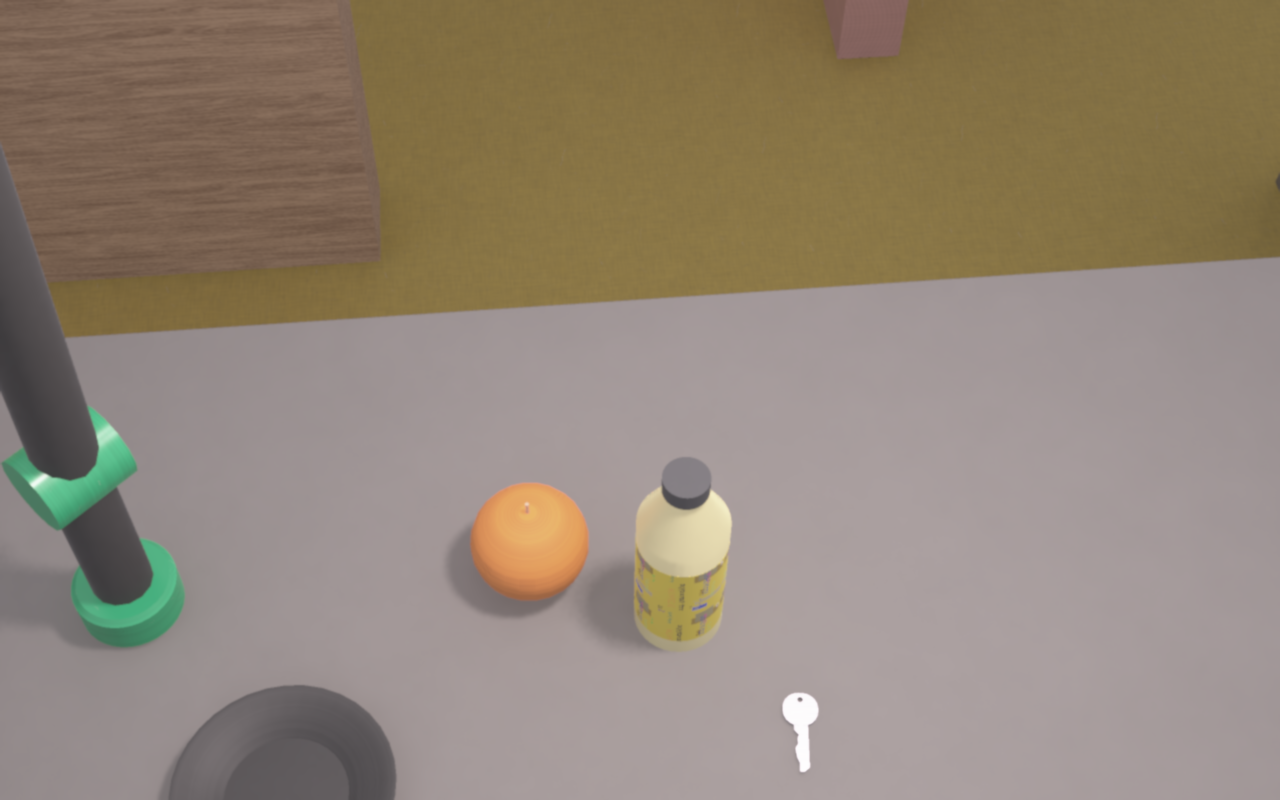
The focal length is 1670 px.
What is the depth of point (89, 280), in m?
2.471
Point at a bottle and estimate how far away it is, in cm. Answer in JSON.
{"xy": [681, 558], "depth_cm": 103.0}
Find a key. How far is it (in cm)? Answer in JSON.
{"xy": [800, 723], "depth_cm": 109.2}
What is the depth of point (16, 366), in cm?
87.1
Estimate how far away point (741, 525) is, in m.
1.185
